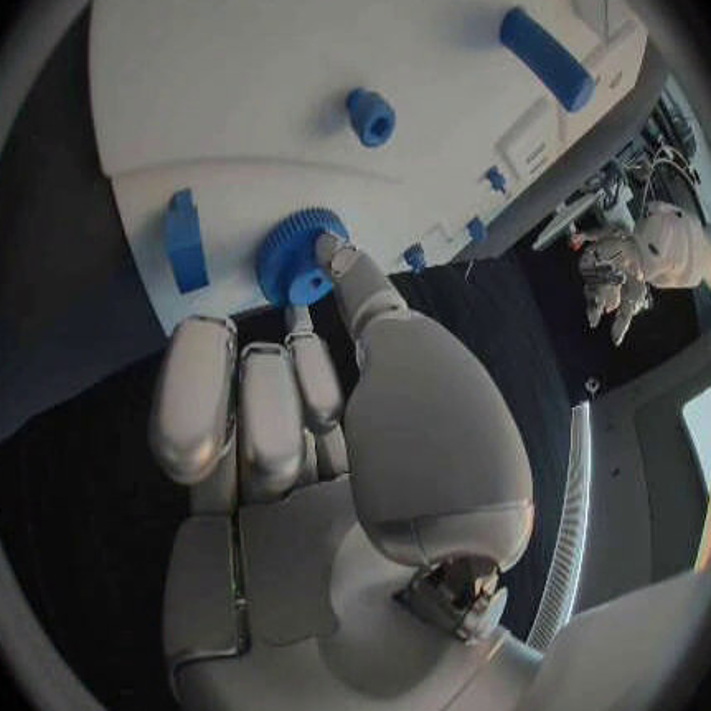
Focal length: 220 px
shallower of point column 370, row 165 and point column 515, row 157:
point column 370, row 165
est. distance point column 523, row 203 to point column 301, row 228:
38.2 centimetres
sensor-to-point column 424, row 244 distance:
23.8 centimetres
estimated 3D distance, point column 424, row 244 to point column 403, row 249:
3.8 centimetres
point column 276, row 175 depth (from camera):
8.0 centimetres
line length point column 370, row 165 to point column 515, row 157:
15.1 centimetres
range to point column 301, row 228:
10.7 centimetres
